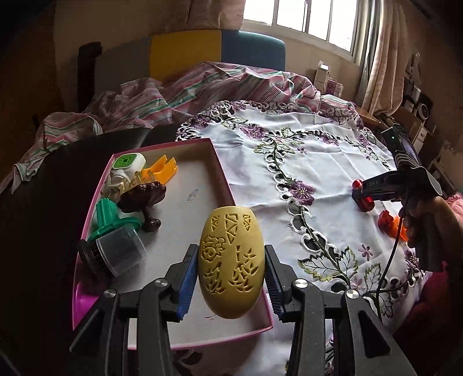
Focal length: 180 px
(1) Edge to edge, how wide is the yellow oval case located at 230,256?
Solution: 39 millimetres.
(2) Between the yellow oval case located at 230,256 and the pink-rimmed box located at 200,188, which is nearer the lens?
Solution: The yellow oval case.
